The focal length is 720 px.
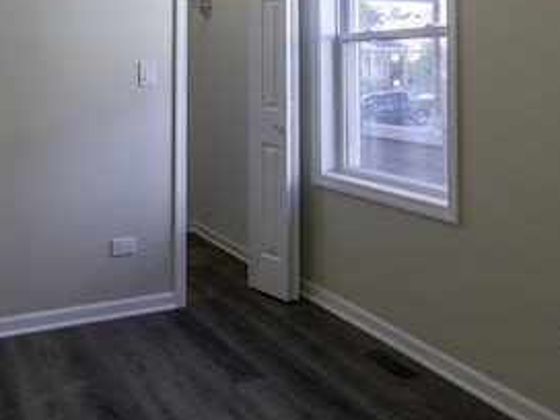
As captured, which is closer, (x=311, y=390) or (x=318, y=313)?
(x=311, y=390)

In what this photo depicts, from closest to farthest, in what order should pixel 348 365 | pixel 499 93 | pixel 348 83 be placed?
pixel 499 93
pixel 348 365
pixel 348 83

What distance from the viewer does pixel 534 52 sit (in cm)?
245

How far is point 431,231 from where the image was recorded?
3.05 meters

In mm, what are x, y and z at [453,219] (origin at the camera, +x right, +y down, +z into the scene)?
(707, 35, 2886)

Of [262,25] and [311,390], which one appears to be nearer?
[311,390]

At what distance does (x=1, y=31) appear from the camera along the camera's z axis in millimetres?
3421

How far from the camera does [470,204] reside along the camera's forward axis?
2807 millimetres

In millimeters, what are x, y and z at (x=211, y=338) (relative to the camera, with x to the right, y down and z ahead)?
(-324, 609, 3511)

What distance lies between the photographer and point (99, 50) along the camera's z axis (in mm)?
3641

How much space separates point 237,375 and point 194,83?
3078mm

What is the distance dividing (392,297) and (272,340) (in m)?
0.60

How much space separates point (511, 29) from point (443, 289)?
1.10 metres

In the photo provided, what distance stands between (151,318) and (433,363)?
4.98 ft

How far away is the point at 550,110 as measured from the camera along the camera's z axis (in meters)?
2.40

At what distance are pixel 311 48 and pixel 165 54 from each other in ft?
2.58

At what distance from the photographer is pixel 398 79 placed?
11.0 feet

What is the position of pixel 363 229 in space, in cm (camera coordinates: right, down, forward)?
(42, 9, 354)

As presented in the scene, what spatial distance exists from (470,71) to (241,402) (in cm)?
156

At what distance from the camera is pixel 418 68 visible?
125 inches

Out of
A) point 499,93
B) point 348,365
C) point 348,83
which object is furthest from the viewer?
point 348,83

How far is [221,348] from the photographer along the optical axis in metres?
3.38
